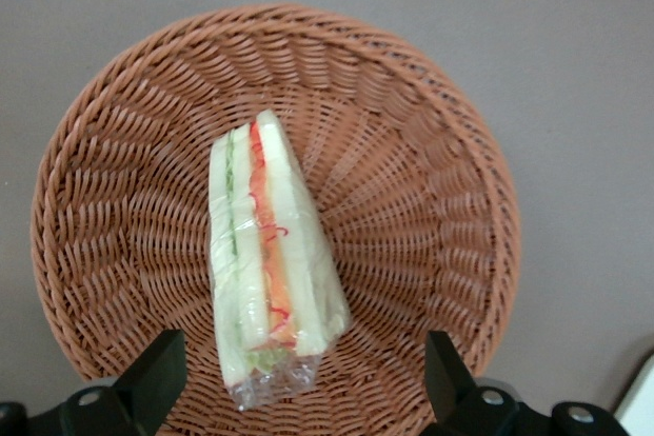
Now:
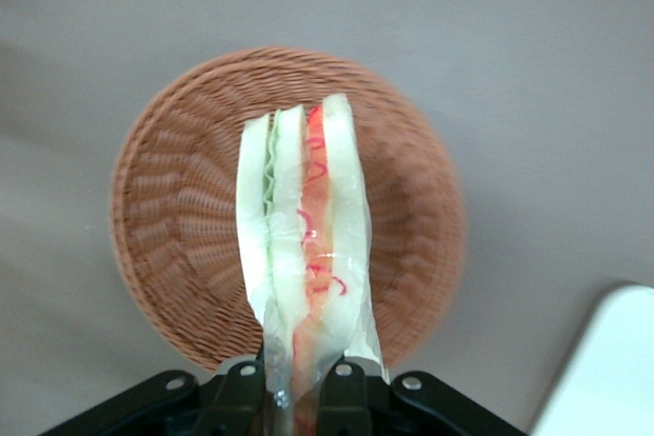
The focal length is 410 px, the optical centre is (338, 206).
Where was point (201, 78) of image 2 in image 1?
[188, 37]
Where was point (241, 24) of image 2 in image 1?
out of view
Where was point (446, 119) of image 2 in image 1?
[491, 130]
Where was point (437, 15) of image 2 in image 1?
[494, 0]
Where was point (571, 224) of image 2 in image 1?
[621, 268]
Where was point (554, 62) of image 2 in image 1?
[623, 74]
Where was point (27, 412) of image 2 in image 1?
out of view
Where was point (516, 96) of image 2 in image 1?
[576, 110]
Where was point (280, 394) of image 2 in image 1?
moved
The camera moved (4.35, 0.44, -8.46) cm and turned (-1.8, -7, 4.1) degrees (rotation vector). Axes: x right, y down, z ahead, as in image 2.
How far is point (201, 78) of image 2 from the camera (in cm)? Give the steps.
Match in image 1: (188, 37)
Lens distortion: small
With the camera's turn undone = (188, 37) rotated by (1.8, 7, -4.1) degrees = (229, 38)
Shift in y = 38 − 78 = -40 px
Pixels from centre = 38 − 206 = -168 px
Depth = (focal length × move down − pixels from centre × move ahead) ÷ shift = (410 × 0.44 − (-168) × (-8.46)) ÷ (-40) = (180.4 − 1421.28) ÷ (-40) = -1240.88 ÷ (-40) = 31.0 cm
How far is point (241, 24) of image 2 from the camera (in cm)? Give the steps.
Match in image 1: out of view, so can't triangulate
Estimated depth ≈ 35.4 cm
